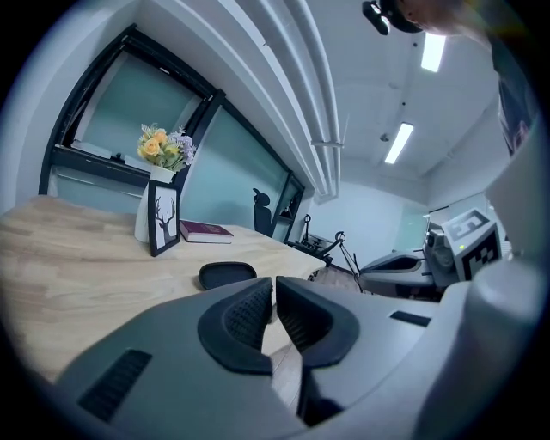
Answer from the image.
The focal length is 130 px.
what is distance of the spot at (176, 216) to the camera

0.395 m

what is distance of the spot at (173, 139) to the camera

0.316 m

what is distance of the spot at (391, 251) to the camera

2.769 m

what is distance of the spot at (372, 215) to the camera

3.123 m

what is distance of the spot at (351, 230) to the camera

3.296 m

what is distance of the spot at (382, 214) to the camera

3.005 m

